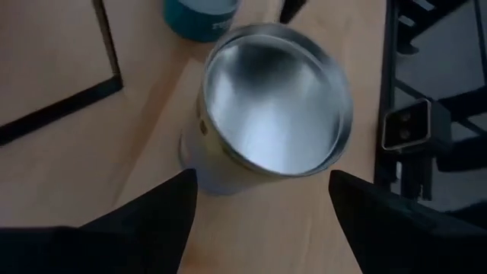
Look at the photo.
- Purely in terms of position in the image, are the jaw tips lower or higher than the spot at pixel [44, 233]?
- In the image, the jaw tips appear higher than the spot at pixel [44, 233].
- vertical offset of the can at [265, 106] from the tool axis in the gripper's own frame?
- The up/down offset of the can at [265, 106] from the tool axis, in the end effector's frame, is 32 millimeters up.
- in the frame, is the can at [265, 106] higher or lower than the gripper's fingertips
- In the frame, the can at [265, 106] appears higher than the gripper's fingertips.
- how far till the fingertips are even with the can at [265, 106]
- Measured along the approach axis, the fingertips are short of the can at [265, 106] by 10 millimeters.
